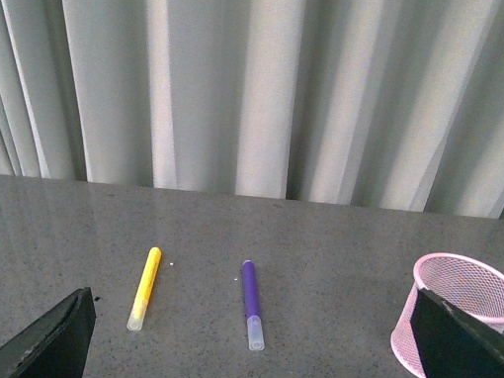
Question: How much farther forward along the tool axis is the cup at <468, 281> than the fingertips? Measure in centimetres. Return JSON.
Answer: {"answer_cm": 22.1}

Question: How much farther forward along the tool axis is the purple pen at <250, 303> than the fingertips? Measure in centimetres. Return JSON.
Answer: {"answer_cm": 26.5}

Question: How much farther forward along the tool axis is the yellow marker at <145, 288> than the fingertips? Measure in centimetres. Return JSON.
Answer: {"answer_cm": 28.0}

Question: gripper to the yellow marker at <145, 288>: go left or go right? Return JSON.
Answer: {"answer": "left"}

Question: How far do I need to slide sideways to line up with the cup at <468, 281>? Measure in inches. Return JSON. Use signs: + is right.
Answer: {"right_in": 9.4}

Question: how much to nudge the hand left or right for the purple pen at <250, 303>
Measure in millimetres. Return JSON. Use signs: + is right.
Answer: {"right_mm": 34}

